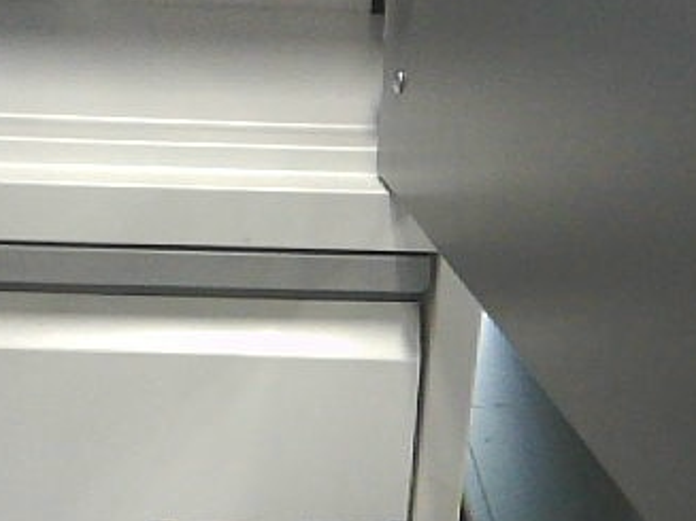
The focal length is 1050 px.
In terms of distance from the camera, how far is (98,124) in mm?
466

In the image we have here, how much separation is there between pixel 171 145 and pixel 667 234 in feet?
0.962

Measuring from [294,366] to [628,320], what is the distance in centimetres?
23.8

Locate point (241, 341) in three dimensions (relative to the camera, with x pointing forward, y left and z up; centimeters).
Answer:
(42.1, 4.3, -3.3)

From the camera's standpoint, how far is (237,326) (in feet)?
1.388

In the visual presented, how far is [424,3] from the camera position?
1.148 ft

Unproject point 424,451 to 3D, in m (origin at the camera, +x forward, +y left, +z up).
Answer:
(0.436, -0.032, -0.080)

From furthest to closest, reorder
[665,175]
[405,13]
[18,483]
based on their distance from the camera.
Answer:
[18,483]
[405,13]
[665,175]

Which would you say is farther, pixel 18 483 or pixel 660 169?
pixel 18 483

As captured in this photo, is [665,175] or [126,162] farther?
[126,162]

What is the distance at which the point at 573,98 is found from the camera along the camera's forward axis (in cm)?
21.5

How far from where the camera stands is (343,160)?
43.6 centimetres

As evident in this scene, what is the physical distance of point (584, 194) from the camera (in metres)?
0.209

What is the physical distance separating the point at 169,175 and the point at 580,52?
22.7cm

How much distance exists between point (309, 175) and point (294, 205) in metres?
0.017

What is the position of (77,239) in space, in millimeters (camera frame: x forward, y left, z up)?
(410, 107, 9)

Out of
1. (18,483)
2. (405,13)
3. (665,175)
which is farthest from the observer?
(18,483)

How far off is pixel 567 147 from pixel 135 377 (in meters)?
0.253

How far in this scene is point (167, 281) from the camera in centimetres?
42.0

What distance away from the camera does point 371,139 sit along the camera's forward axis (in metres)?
0.465

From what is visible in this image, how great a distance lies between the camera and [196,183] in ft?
1.332

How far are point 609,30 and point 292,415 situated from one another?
0.264m
